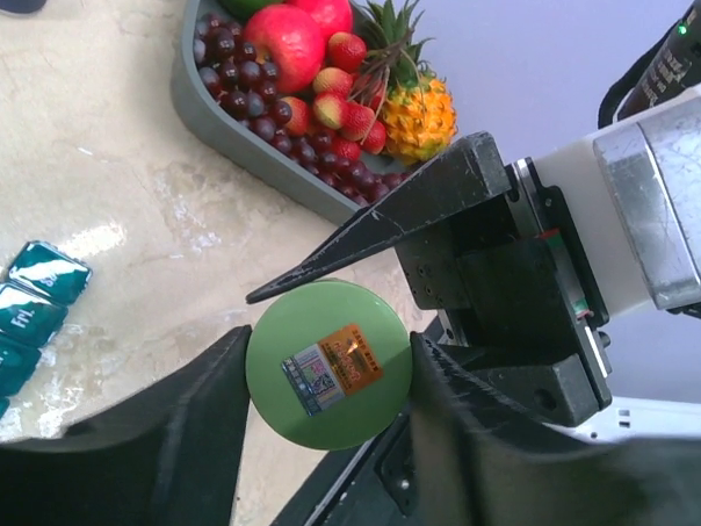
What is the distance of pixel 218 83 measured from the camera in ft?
1.21

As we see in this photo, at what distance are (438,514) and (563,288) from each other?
0.08m

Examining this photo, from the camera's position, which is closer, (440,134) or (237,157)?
(237,157)

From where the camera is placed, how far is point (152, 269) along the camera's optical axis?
1.132 feet

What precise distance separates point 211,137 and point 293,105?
97mm

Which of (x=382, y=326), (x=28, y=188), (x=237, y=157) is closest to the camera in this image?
(x=382, y=326)

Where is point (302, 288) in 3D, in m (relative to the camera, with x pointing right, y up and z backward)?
(-0.014, -0.007, -0.130)

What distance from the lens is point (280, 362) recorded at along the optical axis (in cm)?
12.9

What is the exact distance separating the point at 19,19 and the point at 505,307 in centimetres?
37.5

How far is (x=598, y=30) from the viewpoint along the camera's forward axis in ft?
1.70

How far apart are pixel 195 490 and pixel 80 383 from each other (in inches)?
9.94

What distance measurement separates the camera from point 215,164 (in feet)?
1.34

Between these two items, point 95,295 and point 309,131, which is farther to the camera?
point 309,131

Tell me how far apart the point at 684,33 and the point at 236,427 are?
7.61 inches

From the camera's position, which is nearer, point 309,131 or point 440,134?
point 309,131

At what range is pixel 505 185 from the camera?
143mm

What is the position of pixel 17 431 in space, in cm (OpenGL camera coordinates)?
(-19.7, -9.9, -26.6)

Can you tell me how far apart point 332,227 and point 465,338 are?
311 mm

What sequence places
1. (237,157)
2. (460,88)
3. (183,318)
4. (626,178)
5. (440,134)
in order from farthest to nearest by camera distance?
(460,88)
(440,134)
(237,157)
(183,318)
(626,178)

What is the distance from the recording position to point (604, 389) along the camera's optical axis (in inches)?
5.75

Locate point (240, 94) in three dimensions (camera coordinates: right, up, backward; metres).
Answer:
(-0.090, 0.138, -0.372)

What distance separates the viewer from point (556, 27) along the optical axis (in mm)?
540

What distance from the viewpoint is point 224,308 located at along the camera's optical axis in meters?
0.38
